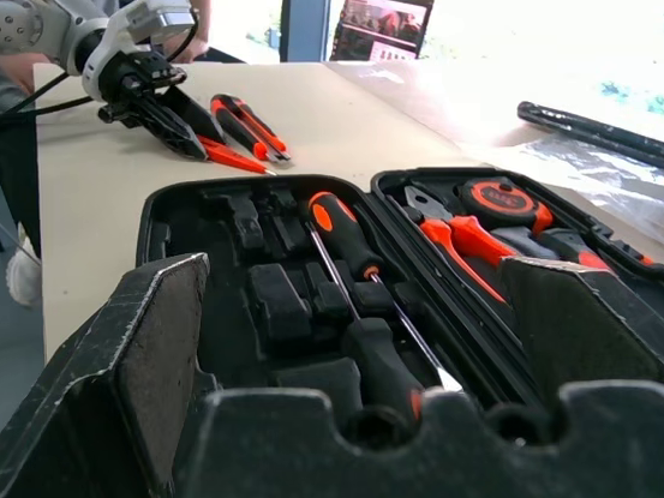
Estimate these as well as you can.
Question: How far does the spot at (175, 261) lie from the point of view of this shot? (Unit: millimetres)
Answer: 87

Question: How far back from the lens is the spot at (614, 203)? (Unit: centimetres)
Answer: 40.0

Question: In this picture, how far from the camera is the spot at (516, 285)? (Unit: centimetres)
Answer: 9.7

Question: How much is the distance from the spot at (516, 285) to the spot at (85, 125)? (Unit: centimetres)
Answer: 47.0

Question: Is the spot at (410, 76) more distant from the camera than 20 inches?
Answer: yes

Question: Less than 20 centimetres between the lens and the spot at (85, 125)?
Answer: no

